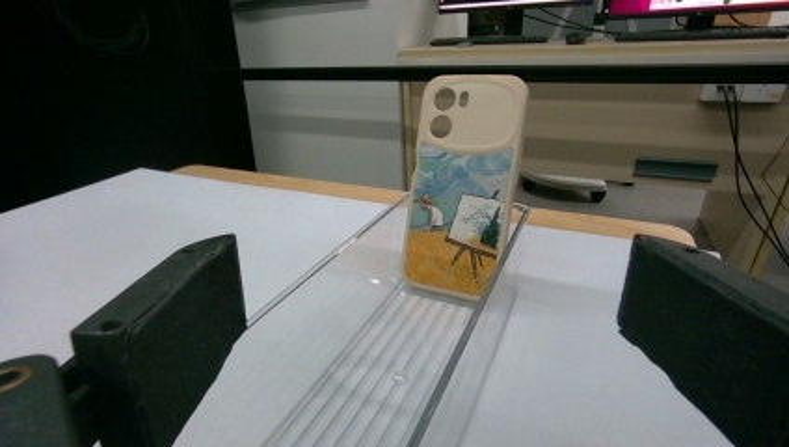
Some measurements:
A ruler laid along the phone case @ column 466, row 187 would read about 16.5 centimetres.
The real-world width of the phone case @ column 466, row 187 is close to 8.0 centimetres.
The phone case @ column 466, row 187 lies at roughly 30.4 centimetres from the camera.
